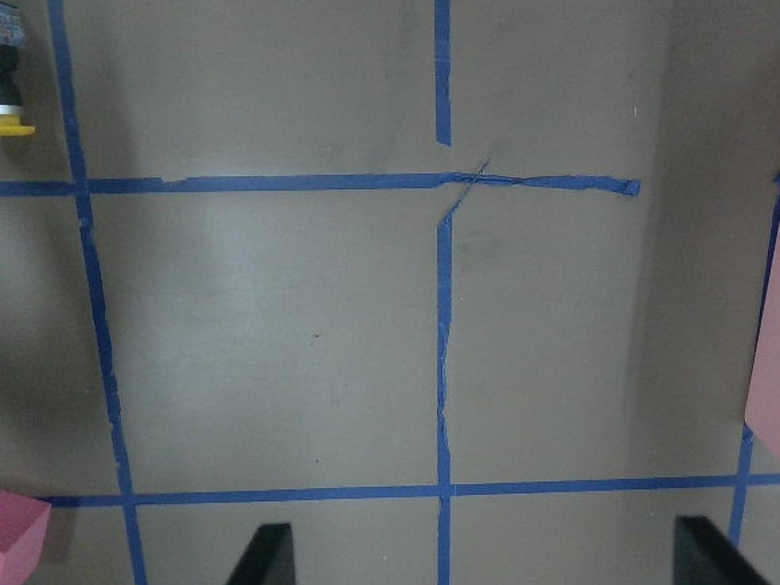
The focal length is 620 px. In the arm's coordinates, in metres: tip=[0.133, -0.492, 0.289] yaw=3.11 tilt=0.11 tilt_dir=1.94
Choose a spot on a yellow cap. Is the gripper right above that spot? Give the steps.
Yellow cap: pixel (10, 124)
Spot straight below the gripper: (435, 306)
Error right in the image ≈ -0.260 m
Error up in the image ≈ 0.128 m
Image right, in the arm's axes = (cos(yaw), sin(yaw)) = (cos(3.11), sin(3.11)) = (-1.000, 0.032)
Image up, in the arm's axes = (-sin(yaw), cos(yaw)) = (-0.032, -1.000)
Move = error right × image right + error up × image up = -0.260 × (-1.000, 0.032) + 0.128 × (-0.032, -1.000) = (0.256, -0.136) m
New position = tip + move = (0.133, -0.492) + (0.256, -0.136) = (0.389, -0.628) m
Length of the move = √(0.256² + (-0.136)²) = 0.290 m
Lined up (within 0.02 m)? 0.290 ≥ 0.02, so no
